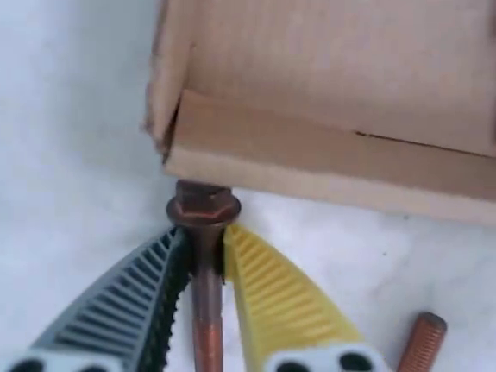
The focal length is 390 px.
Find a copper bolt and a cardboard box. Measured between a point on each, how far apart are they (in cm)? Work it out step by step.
Copper bolt: at (425, 339), depth ~ 12.9 cm
Cardboard box: at (334, 78), depth ~ 10.9 cm
Gap in the image plane ~ 8.9 cm
Depth gap = 12.9 - 10.9 = 2.0 cm
Total distance = sqrt(gap in the image plane**2 + depth gap**2) = sqrt(8.9**2 + 2.0**2) = 9.1 cm
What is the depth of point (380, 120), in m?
0.113
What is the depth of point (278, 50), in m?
0.107
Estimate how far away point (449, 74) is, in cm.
10.9
